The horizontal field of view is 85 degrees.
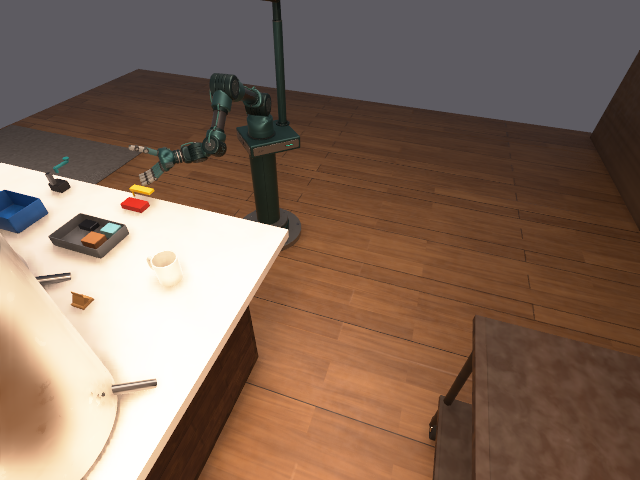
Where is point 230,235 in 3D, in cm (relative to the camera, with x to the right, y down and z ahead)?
(-34.9, -1.8, 137.3)

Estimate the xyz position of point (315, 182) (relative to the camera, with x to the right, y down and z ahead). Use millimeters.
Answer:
(-41, -525, 3215)

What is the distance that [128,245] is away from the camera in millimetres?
1321

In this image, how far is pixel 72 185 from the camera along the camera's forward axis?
5.260 ft

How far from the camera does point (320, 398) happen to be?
1.768 meters

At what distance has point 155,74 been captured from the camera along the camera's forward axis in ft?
17.379

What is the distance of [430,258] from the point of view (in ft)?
8.264

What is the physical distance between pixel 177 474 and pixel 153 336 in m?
0.648

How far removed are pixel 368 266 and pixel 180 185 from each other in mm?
1848

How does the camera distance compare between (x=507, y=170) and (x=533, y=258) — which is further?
(x=507, y=170)

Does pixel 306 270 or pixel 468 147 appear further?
pixel 468 147

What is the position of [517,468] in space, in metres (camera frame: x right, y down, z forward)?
(0.461, 0.533, 0.822)

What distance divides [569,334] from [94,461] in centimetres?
235.6

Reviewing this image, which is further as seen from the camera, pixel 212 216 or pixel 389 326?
pixel 389 326

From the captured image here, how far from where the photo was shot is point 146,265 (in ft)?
4.092

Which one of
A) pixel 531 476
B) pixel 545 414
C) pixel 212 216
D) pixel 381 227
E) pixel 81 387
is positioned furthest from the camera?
pixel 381 227

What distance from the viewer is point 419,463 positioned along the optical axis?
1565 mm

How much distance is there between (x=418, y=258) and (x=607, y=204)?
1.915 meters

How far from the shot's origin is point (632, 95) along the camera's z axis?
3.342 meters

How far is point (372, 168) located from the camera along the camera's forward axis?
3416 mm

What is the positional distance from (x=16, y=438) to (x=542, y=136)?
15.790ft

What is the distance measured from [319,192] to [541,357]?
7.533 feet

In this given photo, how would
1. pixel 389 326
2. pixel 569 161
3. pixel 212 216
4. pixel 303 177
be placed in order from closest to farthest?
pixel 212 216 < pixel 389 326 < pixel 303 177 < pixel 569 161
